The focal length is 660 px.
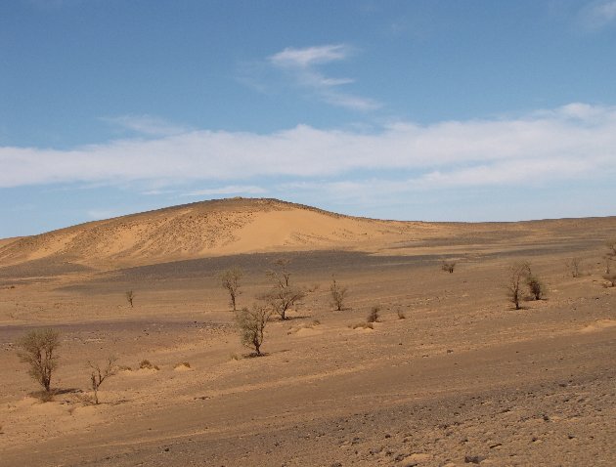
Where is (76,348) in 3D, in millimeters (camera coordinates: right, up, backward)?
(-8834, -4389, -25062)

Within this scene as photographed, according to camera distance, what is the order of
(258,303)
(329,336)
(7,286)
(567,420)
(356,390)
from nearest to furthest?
(567,420)
(356,390)
(329,336)
(258,303)
(7,286)

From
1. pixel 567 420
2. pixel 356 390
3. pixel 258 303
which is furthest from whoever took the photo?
pixel 258 303

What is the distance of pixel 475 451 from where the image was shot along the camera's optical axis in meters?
7.43

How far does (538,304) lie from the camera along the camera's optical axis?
27.0m

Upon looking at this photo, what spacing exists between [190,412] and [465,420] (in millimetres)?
6986

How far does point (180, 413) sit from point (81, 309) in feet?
91.1

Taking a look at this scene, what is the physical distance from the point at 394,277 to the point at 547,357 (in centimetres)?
3157

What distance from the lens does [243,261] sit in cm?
7050

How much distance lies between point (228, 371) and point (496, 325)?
30.5 ft

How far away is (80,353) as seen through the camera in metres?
24.2

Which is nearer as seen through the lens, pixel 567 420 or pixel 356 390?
pixel 567 420

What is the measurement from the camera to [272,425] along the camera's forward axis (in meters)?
11.5

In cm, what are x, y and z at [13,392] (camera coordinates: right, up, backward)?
(-828, -446, -1842)

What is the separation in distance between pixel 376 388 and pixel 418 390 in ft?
3.95

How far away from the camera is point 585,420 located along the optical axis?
26.4 ft

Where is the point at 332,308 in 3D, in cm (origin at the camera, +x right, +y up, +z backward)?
(128, -383, -3359)

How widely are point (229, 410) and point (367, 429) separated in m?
4.75

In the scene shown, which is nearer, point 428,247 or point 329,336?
point 329,336

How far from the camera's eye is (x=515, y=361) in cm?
1524

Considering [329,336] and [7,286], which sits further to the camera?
[7,286]

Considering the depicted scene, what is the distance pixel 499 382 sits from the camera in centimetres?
1282

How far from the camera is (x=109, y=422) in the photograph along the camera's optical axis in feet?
46.5
